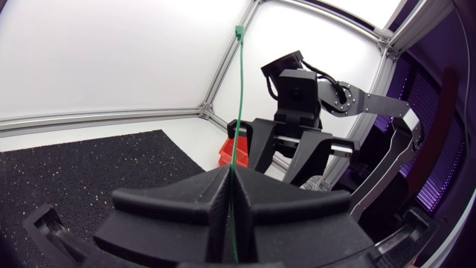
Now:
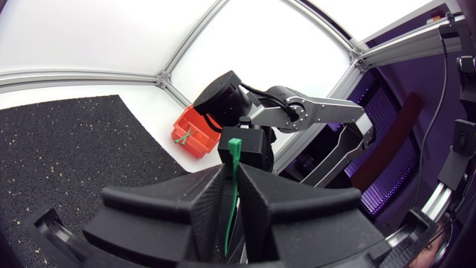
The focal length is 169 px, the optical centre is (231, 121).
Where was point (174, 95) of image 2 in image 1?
[218, 124]
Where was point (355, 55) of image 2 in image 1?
[383, 44]
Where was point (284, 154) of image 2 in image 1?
[335, 167]
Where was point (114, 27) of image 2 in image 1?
[146, 68]
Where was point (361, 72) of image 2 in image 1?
[393, 61]
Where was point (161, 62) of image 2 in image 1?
[201, 94]
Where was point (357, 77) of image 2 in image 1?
[391, 67]
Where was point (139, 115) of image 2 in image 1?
[184, 147]
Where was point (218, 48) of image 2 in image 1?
[252, 71]
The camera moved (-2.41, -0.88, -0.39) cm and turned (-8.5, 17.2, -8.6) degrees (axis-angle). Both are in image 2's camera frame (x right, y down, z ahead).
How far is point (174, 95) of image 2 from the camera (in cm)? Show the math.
Match in image 1: (218, 124)
Lens distortion: small
Without the rotation = (218, 124) rotated by (8.5, -17.2, 8.6) degrees = (165, 92)
Disparity in x = 165 - 174 = -9 px, too small to triangulate
Depth: about 82.5 cm
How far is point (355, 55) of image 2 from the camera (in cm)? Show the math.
Match in image 1: (383, 44)
Lens distortion: too large to triangulate
Depth: about 58.6 cm
